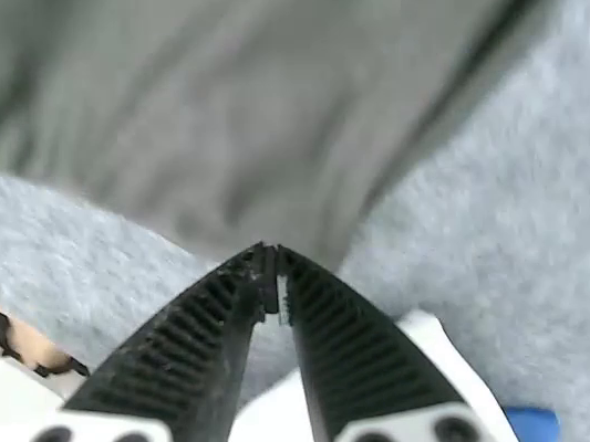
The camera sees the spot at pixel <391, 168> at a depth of nineteen centimetres.
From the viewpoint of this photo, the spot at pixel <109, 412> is eight centimetres away.
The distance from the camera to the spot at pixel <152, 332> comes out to ten centimetres.
